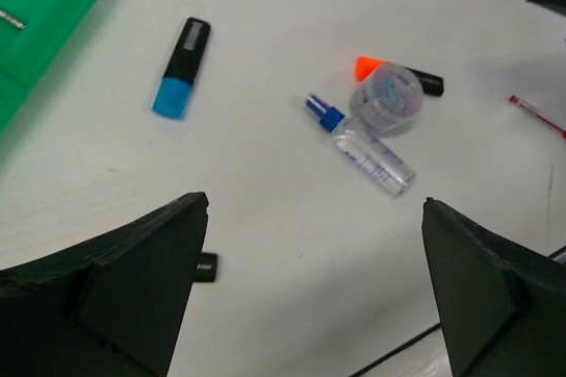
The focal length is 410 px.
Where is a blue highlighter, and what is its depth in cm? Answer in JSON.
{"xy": [181, 67], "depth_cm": 37.2}
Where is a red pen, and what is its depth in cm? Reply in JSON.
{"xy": [564, 132], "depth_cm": 50.8}
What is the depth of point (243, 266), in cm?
35.1
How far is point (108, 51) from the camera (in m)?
0.371
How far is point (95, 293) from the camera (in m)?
0.080
